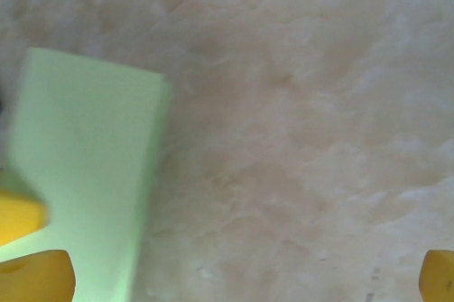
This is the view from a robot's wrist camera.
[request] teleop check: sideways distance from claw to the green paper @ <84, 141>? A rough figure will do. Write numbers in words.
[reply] Left four inches
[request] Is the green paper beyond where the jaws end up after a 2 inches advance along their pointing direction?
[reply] Yes
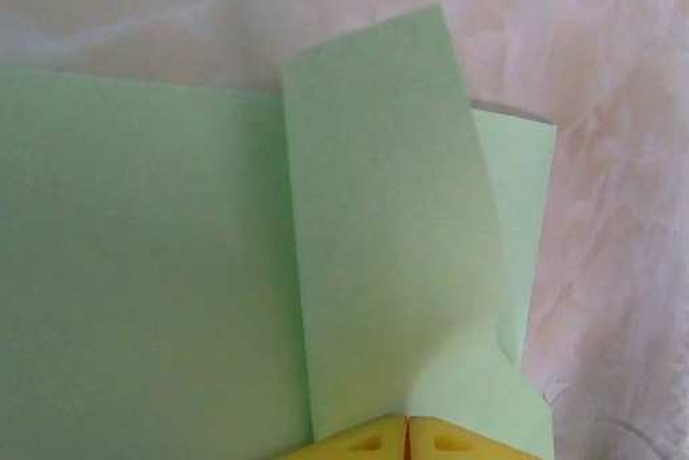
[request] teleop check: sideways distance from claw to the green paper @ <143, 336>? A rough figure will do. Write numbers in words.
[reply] Left one inch
